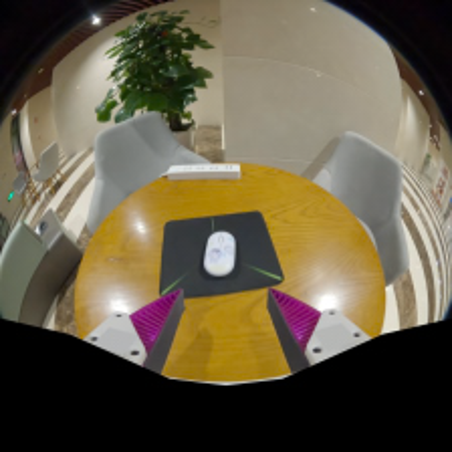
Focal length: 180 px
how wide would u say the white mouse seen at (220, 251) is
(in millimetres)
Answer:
The white mouse seen at (220, 251): about 59mm.
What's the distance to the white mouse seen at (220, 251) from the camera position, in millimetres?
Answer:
It's about 344mm away.
